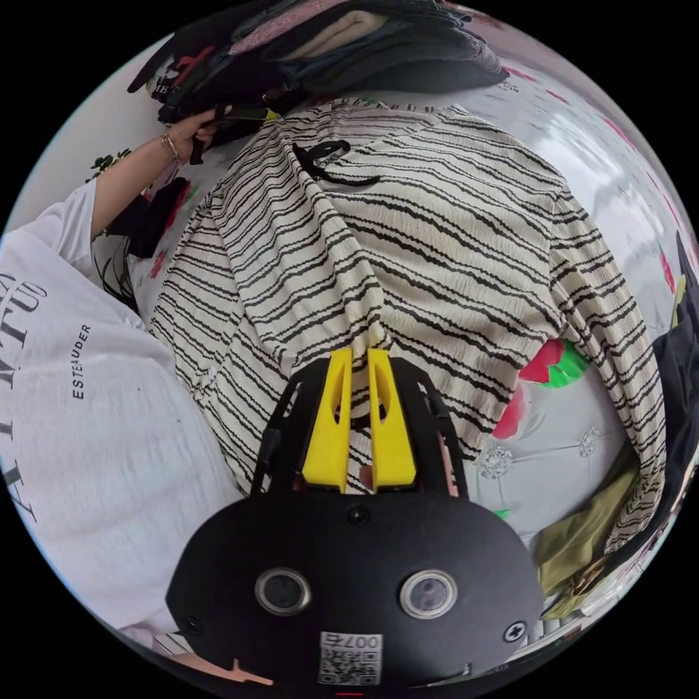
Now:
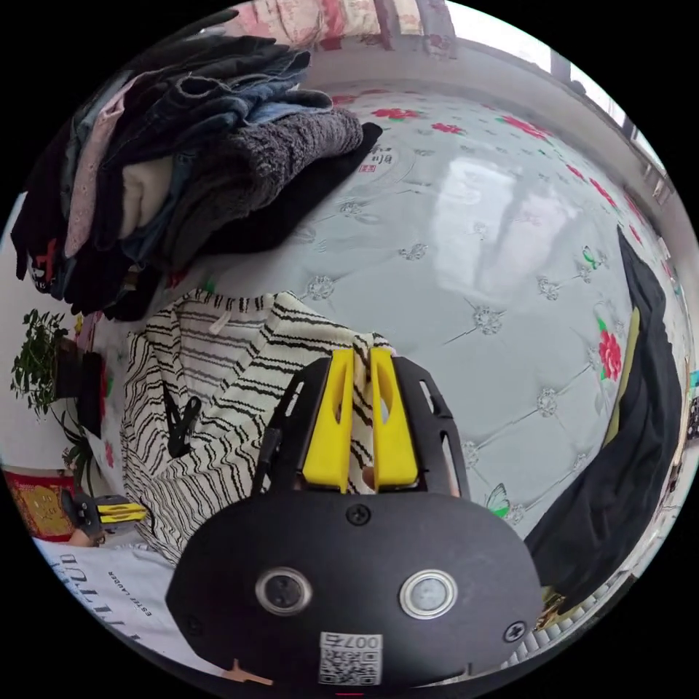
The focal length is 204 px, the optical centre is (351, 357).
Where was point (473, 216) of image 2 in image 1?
out of view
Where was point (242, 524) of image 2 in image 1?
on the gripper
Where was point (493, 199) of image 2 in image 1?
out of view
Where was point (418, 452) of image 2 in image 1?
on the gripper
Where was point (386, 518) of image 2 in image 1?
on the gripper
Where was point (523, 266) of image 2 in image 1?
out of view
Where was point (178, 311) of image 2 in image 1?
[328, 111]
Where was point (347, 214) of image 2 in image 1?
[493, 98]
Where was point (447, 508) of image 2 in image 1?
on the gripper
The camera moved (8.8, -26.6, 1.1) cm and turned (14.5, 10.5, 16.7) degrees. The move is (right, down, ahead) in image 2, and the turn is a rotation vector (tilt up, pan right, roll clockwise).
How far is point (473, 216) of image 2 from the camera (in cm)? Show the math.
Same point in image 1: out of view, so can't triangulate
Depth ≈ 21.2 cm
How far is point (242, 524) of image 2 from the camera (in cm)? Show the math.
Same point in image 1: it moves with the camera, so can't triangulate
Depth ≈ 3.9 cm
